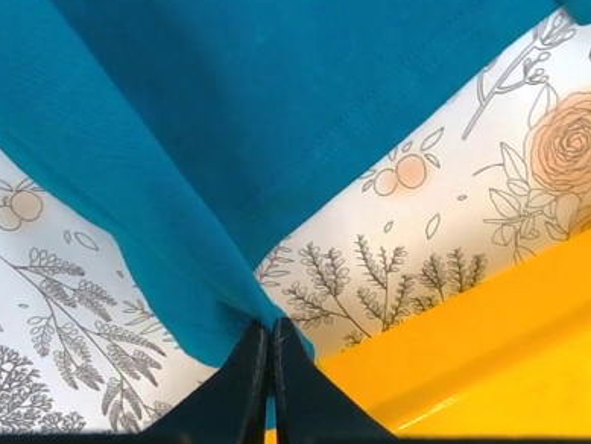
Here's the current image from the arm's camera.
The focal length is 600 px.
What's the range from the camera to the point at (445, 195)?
22.2 centimetres.

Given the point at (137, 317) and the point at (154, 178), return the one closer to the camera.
The point at (154, 178).

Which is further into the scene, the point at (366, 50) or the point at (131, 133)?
The point at (366, 50).

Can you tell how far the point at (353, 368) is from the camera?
21.8 centimetres.

